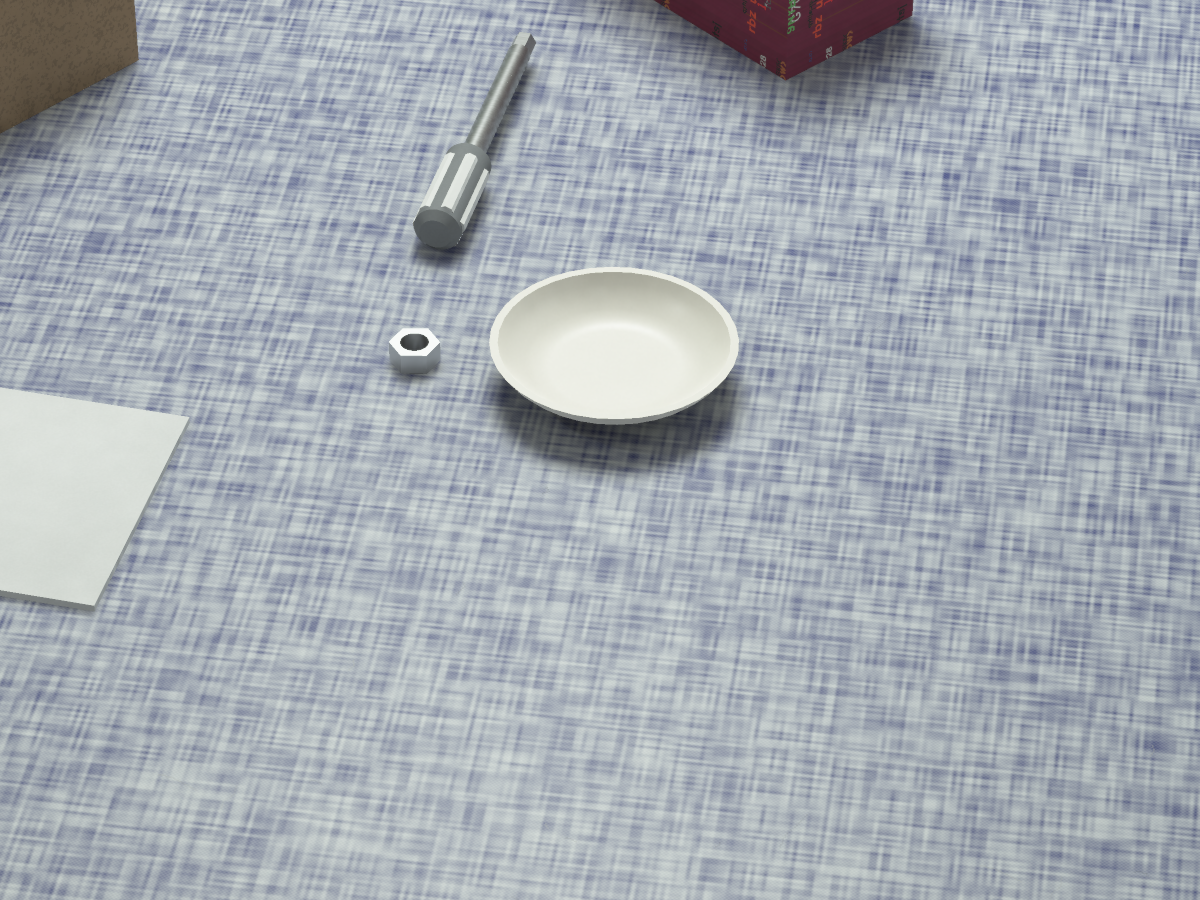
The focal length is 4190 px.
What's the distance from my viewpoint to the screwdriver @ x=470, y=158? 1.58 m
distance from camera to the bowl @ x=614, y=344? 1.52 m
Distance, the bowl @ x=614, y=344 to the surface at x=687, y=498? 0.09 m
